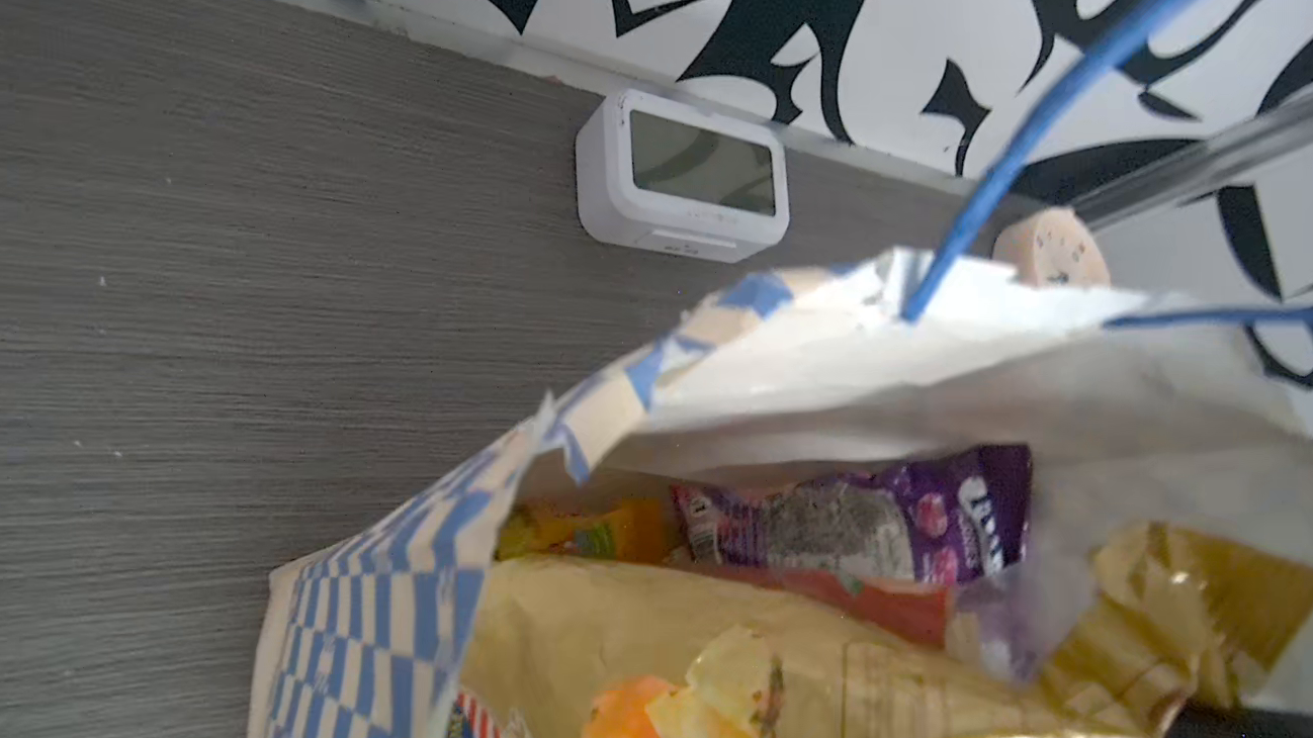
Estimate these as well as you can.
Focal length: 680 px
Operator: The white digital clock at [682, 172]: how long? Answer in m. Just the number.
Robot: 0.144
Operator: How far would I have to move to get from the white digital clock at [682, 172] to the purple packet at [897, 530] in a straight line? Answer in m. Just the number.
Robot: 0.243
